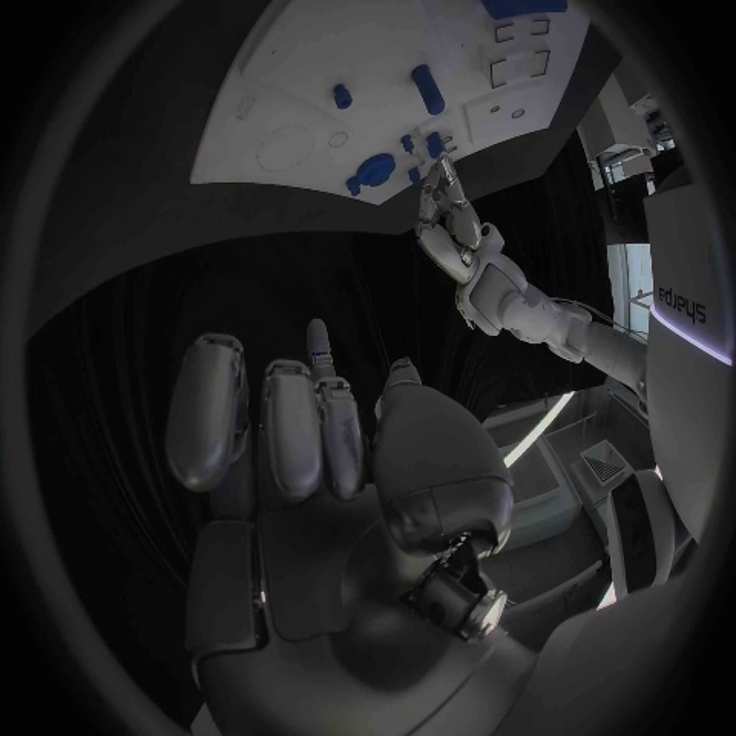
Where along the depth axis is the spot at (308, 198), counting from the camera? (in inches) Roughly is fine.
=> Roughly 11 in.
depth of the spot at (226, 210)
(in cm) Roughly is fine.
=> Roughly 20 cm.
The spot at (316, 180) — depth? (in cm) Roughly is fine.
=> Roughly 24 cm.
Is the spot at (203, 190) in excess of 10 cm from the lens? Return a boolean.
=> True
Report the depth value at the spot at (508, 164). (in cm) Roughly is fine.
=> Roughly 34 cm.
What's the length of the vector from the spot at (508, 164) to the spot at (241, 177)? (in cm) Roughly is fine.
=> Roughly 58 cm.
